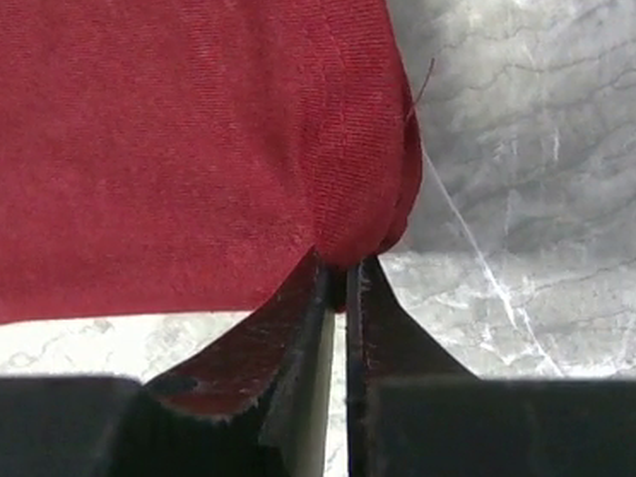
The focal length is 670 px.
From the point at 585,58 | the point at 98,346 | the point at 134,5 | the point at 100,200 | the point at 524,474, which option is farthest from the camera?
the point at 98,346

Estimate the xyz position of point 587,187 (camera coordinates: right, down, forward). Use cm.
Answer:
(5.4, -1.0, 13.2)

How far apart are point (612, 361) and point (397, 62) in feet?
0.289

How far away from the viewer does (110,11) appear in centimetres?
14.0

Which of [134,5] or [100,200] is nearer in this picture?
[134,5]

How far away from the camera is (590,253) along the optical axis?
0.461ft

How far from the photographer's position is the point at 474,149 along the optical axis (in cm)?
13.5

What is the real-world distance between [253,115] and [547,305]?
7.9 cm

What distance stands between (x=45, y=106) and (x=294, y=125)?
63mm

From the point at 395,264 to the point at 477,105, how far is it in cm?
4.5

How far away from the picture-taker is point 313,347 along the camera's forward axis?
0.125m

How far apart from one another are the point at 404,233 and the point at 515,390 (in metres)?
0.117

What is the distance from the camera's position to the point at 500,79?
12.4 cm

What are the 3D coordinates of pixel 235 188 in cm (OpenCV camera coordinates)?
(-1.9, -1.2, 15.7)

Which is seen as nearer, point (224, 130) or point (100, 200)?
point (224, 130)

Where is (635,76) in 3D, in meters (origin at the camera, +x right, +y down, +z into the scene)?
(0.058, -0.029, 0.116)

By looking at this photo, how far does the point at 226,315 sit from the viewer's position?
0.186 metres

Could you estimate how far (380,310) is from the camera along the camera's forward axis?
10.5cm

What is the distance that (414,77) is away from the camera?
12.9 centimetres

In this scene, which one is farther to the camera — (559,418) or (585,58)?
(585,58)

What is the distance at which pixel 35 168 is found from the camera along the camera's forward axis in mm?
172

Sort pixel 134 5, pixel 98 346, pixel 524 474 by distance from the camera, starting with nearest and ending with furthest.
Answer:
1. pixel 524 474
2. pixel 134 5
3. pixel 98 346
